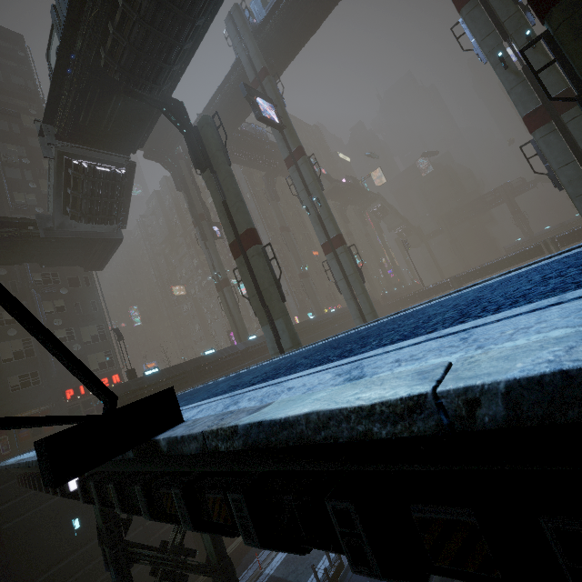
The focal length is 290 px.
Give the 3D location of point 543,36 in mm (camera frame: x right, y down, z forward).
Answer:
(7324, -7376, 8445)

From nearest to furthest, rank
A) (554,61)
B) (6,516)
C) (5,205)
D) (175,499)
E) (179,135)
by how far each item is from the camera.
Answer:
1. (175,499)
2. (554,61)
3. (6,516)
4. (5,205)
5. (179,135)

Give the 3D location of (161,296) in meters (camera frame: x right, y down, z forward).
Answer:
(-35.29, 1.61, 79.25)

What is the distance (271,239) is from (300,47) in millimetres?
29779

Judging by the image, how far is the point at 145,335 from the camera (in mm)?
79312

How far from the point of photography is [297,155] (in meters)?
26.5

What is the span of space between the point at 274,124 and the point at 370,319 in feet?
61.4

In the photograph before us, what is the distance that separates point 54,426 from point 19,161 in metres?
27.4

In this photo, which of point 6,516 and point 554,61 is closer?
point 554,61

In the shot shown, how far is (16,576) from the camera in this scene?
14.6 m

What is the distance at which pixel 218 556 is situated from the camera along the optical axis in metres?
9.36

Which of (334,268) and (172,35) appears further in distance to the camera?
(334,268)

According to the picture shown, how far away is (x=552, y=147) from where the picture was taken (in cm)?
1611

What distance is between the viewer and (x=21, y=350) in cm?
2641

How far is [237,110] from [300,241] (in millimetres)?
32593

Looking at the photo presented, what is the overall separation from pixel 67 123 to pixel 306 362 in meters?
22.4

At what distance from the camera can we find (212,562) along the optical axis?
31.6 feet

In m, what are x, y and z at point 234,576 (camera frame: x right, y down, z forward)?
(-1.82, 9.13, 9.32)

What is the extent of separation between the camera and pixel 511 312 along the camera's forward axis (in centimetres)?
149

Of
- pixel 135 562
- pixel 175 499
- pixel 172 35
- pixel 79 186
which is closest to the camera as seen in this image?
pixel 175 499

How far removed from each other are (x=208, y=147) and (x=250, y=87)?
10674 mm

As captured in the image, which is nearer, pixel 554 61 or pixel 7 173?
pixel 554 61

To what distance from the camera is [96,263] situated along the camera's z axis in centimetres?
2705
